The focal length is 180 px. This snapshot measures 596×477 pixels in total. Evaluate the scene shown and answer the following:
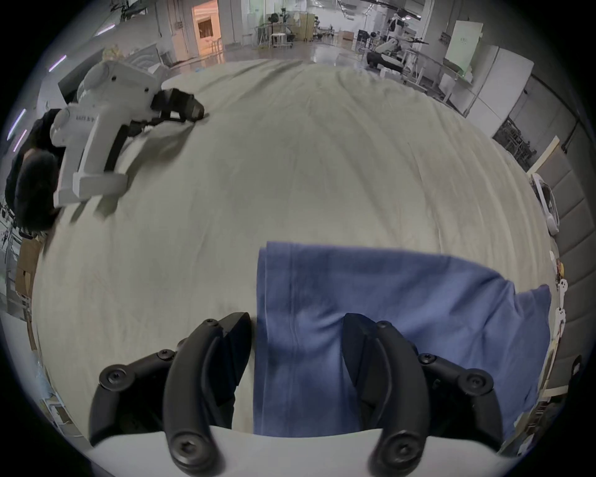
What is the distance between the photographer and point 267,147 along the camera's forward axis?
135mm

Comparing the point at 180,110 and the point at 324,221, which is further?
the point at 180,110

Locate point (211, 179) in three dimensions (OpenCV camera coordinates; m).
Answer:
(-0.067, -0.046, 0.121)

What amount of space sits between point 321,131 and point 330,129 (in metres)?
0.011

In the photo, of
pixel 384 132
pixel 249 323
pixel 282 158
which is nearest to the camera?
pixel 249 323

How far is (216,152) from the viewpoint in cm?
13.4

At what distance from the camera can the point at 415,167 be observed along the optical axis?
137 mm

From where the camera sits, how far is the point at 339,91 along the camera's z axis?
199 mm

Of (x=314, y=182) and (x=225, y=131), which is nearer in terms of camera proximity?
(x=314, y=182)

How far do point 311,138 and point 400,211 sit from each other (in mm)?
98

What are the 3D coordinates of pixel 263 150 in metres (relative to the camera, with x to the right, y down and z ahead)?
(-0.029, -0.075, 0.134)

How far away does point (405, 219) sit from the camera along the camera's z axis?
11.2 cm

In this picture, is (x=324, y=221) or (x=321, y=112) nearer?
(x=324, y=221)

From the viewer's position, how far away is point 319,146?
5.41 inches

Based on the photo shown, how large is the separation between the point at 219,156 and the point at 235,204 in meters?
0.056

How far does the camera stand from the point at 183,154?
13.6cm

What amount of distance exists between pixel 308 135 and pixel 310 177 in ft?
0.178

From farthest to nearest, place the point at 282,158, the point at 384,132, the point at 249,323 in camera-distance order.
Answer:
1. the point at 384,132
2. the point at 282,158
3. the point at 249,323

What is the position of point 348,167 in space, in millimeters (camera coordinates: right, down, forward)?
(40, -57, 129)

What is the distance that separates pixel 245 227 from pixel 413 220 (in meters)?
0.119

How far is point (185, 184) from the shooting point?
12.0 cm

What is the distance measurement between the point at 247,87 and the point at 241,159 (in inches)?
7.44

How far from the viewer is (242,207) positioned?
0.112m
